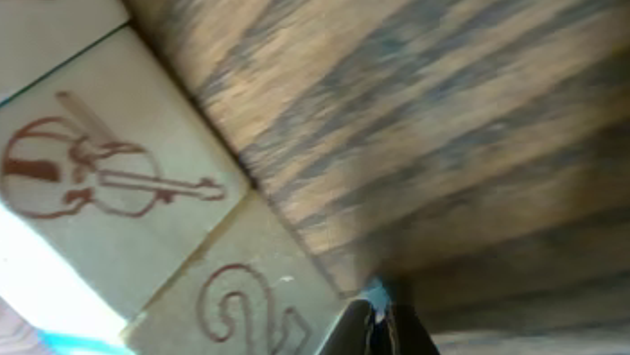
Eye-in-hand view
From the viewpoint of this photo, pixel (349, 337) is 8.0 cm away.
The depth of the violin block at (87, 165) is 7.9 cm.
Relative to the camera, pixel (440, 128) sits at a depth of 6.8 cm.
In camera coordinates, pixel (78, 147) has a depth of 7.8 cm.
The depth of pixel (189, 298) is 8.7 cm.
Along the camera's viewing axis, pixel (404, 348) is 7.6 cm out.
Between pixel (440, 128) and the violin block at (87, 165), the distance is 4.6 cm.
